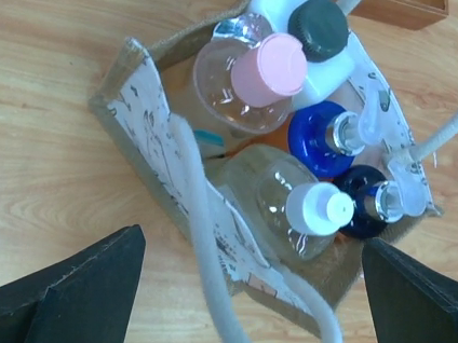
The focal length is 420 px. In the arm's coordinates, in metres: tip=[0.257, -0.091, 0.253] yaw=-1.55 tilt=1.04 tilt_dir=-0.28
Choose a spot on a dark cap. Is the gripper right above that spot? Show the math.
Dark cap: at (318, 24)
Where the gripper would land: (220, 239)
Error right in the picture ≈ 0.068 m
Error up in the picture ≈ 0.123 m
Picture right, in the arm's axes = (cos(yaw), sin(yaw)) = (cos(-1.55), sin(-1.55)) = (0.021, -1.000)
Picture up, in the arm's axes = (-sin(yaw), cos(yaw)) = (1.000, 0.021)
Move = error right × picture right + error up × picture up = 0.068 × (0.021, -1.000) + 0.123 × (1.000, 0.021) = (0.124, -0.065) m
Goal = tip + move = (0.257, -0.091) + (0.124, -0.065) = (0.381, -0.156) m
Length of the move = √(0.124² + (-0.065)²) = 0.140 m
Lined up (within 0.02 m)? 0.140 ≥ 0.02, so no
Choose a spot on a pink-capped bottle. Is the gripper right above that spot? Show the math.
Pink-capped bottle: at (243, 85)
Where the gripper would land: (220, 239)
Error right in the picture ≈ 0.021 m
Error up in the picture ≈ 0.077 m
Picture right, in the arm's axes = (cos(yaw), sin(yaw)) = (cos(-1.55), sin(-1.55)) = (0.021, -1.000)
Picture up, in the arm's axes = (-sin(yaw), cos(yaw)) = (1.000, 0.021)
Move = error right × picture right + error up × picture up = 0.021 × (0.021, -1.000) + 0.077 × (1.000, 0.021) = (0.077, -0.019) m
Goal = tip + move = (0.257, -0.091) + (0.077, -0.019) = (0.334, -0.110) m
Length of the move = √(0.077² + (-0.019)²) = 0.079 m
Lined up (within 0.02 m)? 0.079 ≥ 0.02, so no
